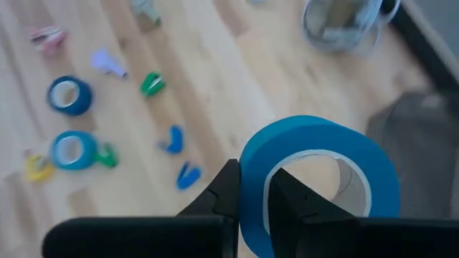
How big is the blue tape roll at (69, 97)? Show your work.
Real span ~ 5.6 cm
Opposite edges: (62, 111), (78, 79)
Span in the image = sqrt((78 - 62)**2 + (111 - 79)**2) = 36 px
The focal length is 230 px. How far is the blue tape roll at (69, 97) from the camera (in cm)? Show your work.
Distance from the camera = focal length * real span / span in the image = 230 * 5.6 / 36 = 35.8 cm
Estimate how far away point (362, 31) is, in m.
0.34
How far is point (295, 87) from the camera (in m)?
0.36
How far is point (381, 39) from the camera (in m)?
0.36
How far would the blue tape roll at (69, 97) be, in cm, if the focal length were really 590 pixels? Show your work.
Distance from the camera = focal length * real span / span in the image = 590 * 5.6 / 36 = 91.8 cm
